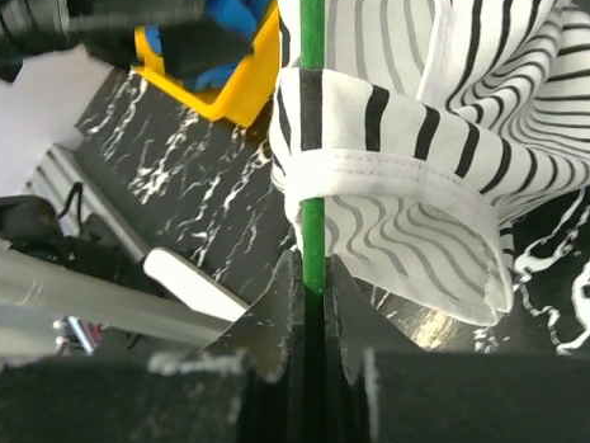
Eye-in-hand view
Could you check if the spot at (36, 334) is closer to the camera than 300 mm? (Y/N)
N.
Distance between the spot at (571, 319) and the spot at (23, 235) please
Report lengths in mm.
Roughly 467 mm in a straight line.
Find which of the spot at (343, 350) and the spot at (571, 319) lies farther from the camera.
I'd go with the spot at (571, 319).
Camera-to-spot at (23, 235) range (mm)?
478 mm or so.
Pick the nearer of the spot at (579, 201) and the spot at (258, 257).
The spot at (579, 201) is nearer.
